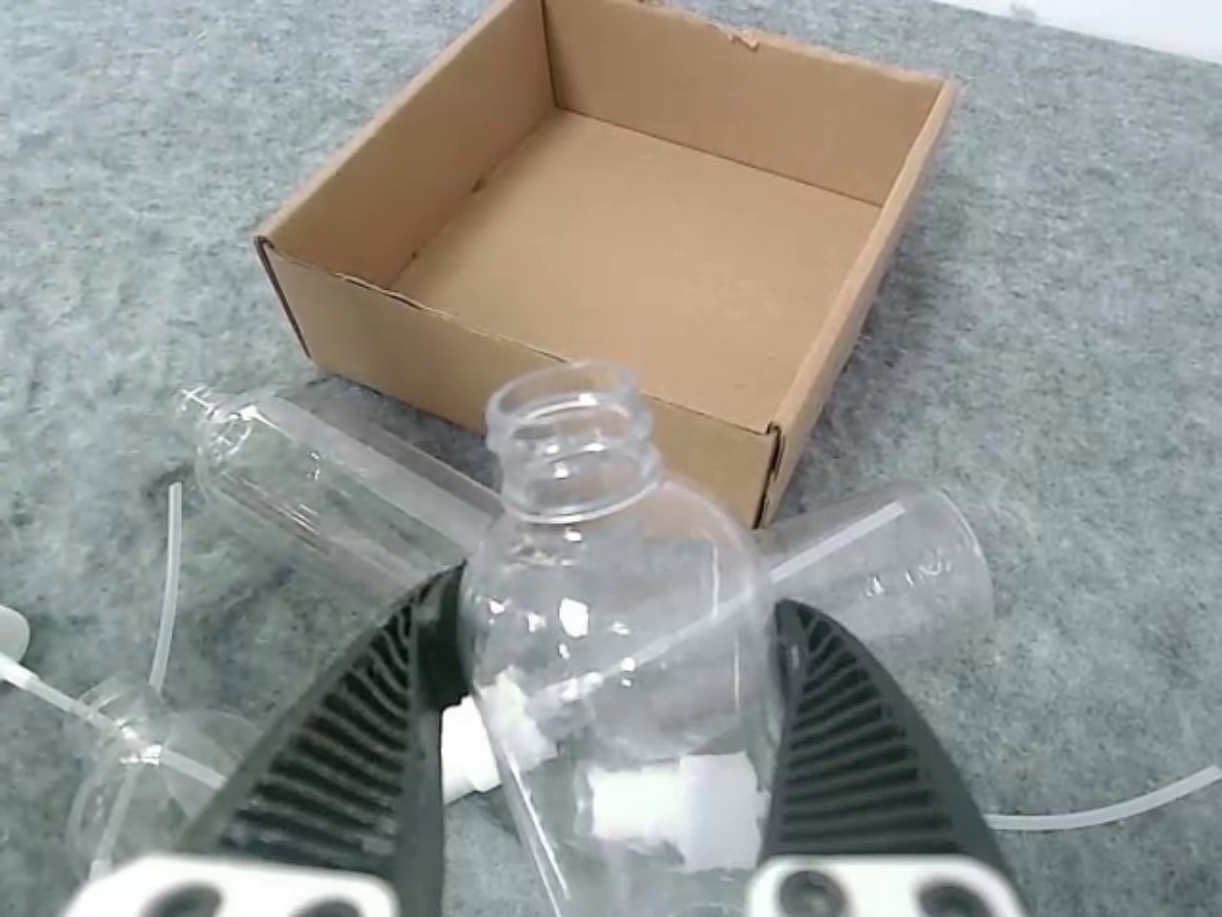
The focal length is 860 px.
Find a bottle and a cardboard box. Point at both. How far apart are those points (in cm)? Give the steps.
Bottle: at (617, 600), depth ≈ 12.3 cm
Cardboard box: at (655, 190), depth ≈ 33.0 cm
Difference across the image ≈ 12.4 cm
Depth difference = 33.0 - 12.3 = 20.7 cm
Straight-line distance = √(difference across the image² + depth difference²) = √(12.4² + 20.7²) = 24.1 cm
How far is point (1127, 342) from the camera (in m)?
0.27
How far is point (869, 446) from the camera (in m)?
0.25
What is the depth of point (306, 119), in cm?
37.6
